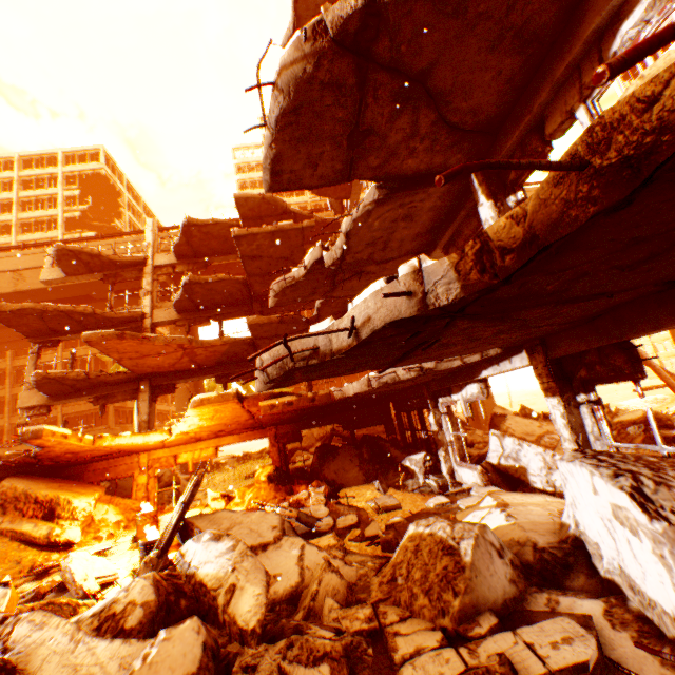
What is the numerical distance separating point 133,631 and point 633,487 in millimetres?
4451

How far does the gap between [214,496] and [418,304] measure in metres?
11.5

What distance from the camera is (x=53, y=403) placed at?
13984 mm

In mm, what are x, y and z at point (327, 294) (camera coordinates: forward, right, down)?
(9820, -292, -1243)

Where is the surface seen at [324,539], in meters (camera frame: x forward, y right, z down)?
(6.46, -0.25, 3.87)

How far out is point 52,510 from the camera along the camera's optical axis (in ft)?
33.7

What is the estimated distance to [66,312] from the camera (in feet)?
45.6

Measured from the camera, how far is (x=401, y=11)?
3.18 meters

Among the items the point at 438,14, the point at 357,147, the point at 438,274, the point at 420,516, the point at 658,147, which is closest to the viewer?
the point at 658,147

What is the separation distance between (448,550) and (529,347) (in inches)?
119

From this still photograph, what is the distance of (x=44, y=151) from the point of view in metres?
42.7

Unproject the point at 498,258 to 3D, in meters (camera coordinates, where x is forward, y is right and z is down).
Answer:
(1.83, 0.87, -0.43)

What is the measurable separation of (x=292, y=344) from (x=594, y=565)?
395 centimetres

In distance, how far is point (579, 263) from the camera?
72.4 inches

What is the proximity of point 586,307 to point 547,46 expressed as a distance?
3.06m

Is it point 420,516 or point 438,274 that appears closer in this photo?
point 438,274

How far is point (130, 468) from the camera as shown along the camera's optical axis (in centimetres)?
1306

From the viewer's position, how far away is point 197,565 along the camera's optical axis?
3.68 metres

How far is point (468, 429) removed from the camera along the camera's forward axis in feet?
51.6

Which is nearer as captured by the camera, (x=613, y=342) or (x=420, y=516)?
(x=613, y=342)

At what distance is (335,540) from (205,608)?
3246 millimetres

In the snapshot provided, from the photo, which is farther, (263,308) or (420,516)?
(263,308)

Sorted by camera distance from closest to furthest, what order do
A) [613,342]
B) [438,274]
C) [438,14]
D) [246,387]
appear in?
[438,274] < [438,14] < [613,342] < [246,387]
